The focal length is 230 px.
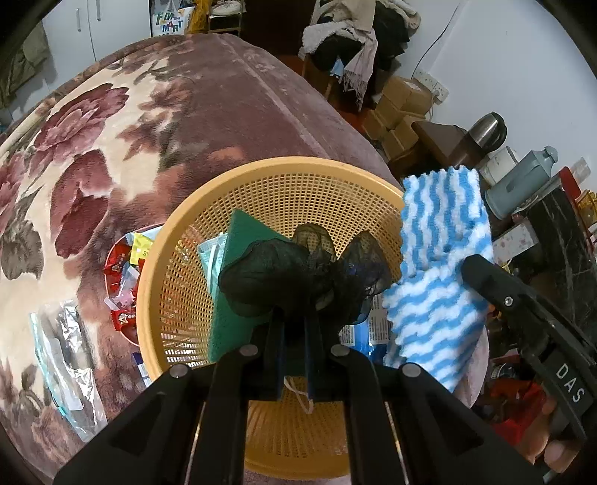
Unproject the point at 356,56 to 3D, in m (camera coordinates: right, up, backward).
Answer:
(0.332, 1.087, -0.922)

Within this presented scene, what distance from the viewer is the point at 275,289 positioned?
0.361ft

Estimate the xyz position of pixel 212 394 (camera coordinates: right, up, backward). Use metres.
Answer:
(-0.026, -0.044, -0.056)

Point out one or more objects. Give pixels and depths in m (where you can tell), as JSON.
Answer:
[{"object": "blue packet", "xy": [364, 330], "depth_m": 0.216}, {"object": "floral blanket", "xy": [93, 149]}, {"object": "black mesh puff", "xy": [299, 272]}, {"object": "orange basket", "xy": [157, 261], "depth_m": 0.150}]

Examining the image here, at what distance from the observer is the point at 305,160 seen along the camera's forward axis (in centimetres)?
21.9

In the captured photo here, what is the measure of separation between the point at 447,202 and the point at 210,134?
364mm

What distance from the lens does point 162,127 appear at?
0.338 meters

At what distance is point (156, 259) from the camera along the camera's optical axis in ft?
0.493

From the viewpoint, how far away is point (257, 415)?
0.519 feet

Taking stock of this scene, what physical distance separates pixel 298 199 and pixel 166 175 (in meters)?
0.213

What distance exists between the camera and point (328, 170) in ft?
0.735

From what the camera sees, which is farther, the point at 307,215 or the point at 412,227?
the point at 307,215

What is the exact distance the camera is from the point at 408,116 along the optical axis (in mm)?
1022

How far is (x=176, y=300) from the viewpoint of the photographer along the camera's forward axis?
16.7cm

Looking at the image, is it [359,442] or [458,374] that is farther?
[458,374]

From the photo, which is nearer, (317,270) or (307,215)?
(317,270)

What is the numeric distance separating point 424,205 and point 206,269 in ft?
0.583

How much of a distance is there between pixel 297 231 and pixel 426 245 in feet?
0.293
